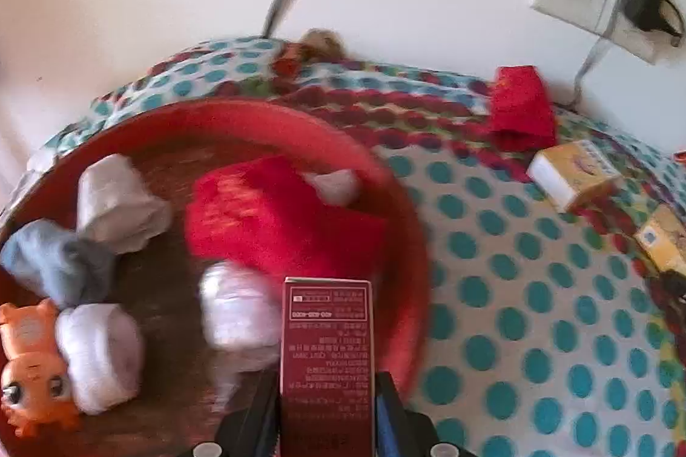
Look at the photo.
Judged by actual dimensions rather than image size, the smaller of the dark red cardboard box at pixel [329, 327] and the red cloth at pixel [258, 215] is the dark red cardboard box.
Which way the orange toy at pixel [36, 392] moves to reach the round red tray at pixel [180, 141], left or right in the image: right.
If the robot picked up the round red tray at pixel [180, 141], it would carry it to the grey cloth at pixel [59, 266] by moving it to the left in the frame.
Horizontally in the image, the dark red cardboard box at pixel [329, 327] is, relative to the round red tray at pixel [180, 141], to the right.
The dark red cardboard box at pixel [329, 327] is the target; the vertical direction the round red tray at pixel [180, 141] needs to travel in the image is down.
